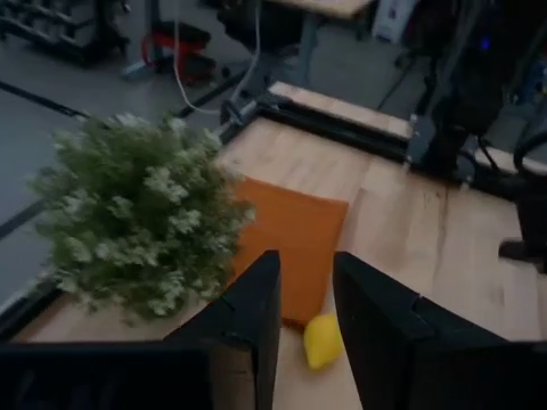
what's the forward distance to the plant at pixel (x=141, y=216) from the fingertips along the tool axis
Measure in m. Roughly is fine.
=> ~0.16 m.
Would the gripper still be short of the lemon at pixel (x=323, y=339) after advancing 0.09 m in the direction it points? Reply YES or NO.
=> YES.
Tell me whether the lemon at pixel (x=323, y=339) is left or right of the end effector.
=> Right.
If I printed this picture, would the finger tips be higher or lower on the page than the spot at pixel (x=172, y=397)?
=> Higher.
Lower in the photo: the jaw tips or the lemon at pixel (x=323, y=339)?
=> The lemon at pixel (x=323, y=339).
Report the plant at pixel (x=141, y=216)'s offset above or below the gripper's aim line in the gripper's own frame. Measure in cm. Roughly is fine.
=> Down 5 cm.
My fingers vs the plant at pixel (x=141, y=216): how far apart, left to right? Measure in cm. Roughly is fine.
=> Left 11 cm.
